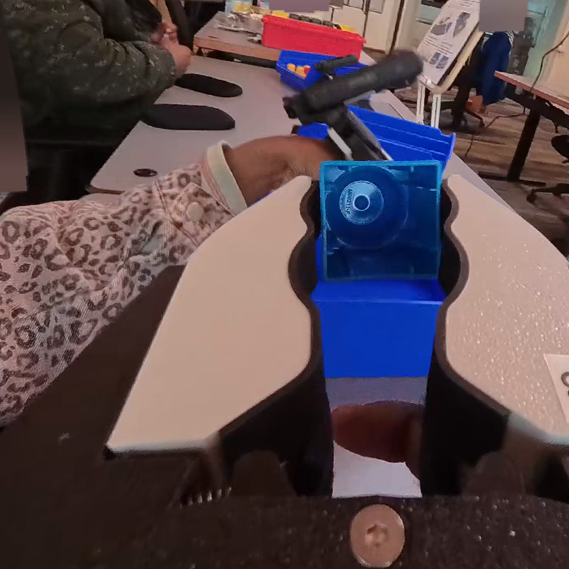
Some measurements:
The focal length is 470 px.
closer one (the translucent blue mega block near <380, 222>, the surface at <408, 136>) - The translucent blue mega block near <380, 222>.
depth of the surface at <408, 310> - 417 mm.
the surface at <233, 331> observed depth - 84 mm.
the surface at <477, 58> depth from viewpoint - 3891 mm.
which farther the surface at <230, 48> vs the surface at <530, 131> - The surface at <530, 131>.
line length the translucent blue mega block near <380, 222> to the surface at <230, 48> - 1813 mm.
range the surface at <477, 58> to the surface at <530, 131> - 1394 mm.
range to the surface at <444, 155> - 954 mm.
